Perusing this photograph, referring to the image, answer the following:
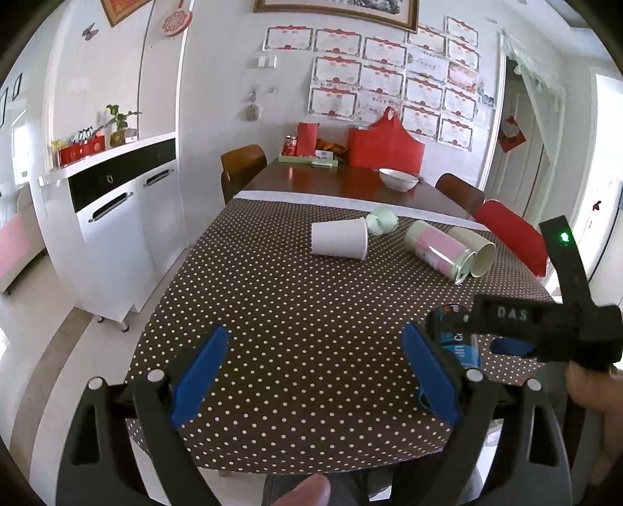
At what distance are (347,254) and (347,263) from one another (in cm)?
1.6

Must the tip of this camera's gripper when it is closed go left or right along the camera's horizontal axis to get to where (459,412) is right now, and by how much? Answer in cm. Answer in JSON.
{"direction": "right", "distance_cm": 4.7}

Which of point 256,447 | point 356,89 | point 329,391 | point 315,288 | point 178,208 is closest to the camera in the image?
point 256,447

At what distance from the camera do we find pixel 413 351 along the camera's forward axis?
0.100 meters

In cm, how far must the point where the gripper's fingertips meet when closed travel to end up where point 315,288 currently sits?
21.1

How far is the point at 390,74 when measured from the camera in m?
1.044

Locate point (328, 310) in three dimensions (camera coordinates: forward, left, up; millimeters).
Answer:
(307, -19, -65)

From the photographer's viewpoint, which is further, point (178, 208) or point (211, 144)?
point (178, 208)

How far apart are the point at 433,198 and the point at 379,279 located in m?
0.695

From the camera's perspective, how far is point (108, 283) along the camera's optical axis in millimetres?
818

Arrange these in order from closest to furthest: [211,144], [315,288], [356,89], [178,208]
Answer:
[315,288] → [356,89] → [211,144] → [178,208]

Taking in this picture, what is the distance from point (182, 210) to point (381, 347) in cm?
169.7

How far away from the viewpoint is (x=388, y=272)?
393 mm

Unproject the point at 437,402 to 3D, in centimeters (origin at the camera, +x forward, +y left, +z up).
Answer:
(6.9, -4.6, -5.3)

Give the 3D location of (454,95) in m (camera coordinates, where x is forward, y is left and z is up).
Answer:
(1.064, -0.912, 1.066)

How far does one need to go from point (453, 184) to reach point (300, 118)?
0.953 metres

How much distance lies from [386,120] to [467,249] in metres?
1.014

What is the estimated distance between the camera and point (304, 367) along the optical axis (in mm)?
232

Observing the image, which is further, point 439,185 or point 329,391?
point 439,185

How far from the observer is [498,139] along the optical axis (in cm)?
170.8

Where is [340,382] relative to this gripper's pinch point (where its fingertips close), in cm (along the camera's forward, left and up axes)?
(9.0, -2.8, -8.9)

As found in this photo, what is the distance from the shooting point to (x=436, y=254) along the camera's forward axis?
38.6 cm

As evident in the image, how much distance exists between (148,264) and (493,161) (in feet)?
10.423

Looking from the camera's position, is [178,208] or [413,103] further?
[178,208]

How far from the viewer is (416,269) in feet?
1.344

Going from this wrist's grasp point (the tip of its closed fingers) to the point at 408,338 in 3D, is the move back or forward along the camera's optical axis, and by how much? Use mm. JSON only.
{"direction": "back", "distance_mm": 23}

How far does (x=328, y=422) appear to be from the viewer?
0.181 m
